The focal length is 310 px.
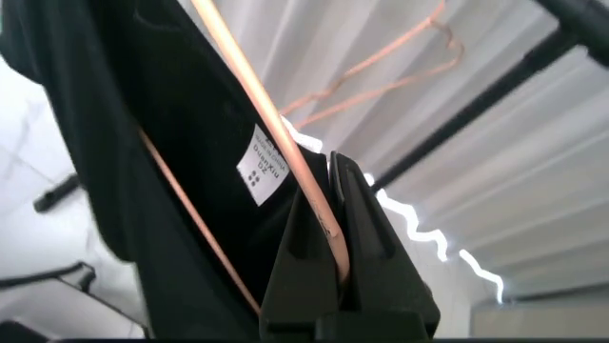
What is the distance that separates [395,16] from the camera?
3.115 ft

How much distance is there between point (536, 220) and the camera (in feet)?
3.867

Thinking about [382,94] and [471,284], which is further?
[471,284]

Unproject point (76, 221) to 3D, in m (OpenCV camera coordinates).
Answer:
(-0.723, 0.166, 0.980)

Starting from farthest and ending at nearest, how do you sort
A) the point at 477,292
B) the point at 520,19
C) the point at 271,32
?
the point at 477,292 → the point at 271,32 → the point at 520,19

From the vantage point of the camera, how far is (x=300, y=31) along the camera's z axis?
114.0cm

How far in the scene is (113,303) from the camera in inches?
36.15

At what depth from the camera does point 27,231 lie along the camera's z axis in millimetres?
919

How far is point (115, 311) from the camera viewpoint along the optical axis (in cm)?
70.2

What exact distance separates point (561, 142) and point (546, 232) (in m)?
0.426

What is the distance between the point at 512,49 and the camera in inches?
33.93

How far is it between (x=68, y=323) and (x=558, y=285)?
177.3cm

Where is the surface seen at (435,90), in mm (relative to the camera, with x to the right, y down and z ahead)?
(450, -271, 1047)

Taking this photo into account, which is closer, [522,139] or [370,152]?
[522,139]

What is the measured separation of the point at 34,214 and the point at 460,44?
1.392 m

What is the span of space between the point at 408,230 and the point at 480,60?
85.3cm

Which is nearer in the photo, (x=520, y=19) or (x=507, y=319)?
(x=520, y=19)

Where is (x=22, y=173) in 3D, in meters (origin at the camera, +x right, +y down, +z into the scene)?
(-0.900, 0.014, 0.982)

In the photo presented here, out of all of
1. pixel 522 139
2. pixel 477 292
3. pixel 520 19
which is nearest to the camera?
pixel 520 19

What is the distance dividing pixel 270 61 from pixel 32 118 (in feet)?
2.895

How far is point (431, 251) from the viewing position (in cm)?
151.4

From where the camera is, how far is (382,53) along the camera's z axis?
101.9 cm

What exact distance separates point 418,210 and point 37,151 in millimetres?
1533
